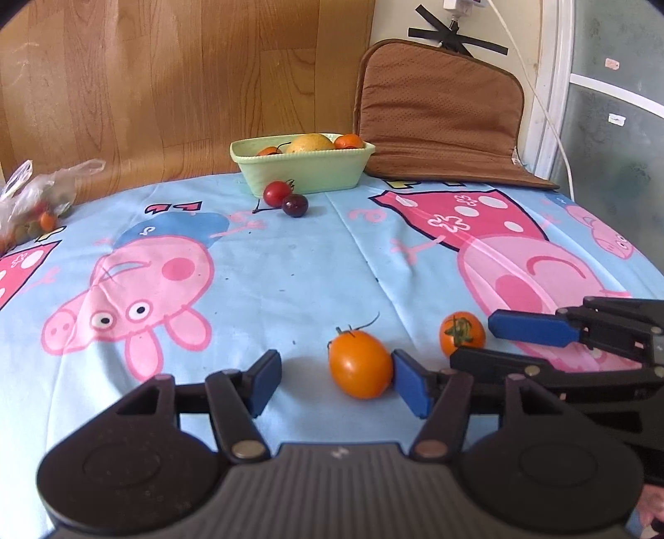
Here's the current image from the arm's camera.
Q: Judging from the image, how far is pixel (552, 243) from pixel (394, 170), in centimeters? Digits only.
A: 24.2
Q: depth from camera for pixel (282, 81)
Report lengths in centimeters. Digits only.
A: 42.0
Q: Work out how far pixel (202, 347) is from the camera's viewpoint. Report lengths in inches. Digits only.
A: 6.7
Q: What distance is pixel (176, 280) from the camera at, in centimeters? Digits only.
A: 21.8
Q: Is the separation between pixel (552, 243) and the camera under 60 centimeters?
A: yes
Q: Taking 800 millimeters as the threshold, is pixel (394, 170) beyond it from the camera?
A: no
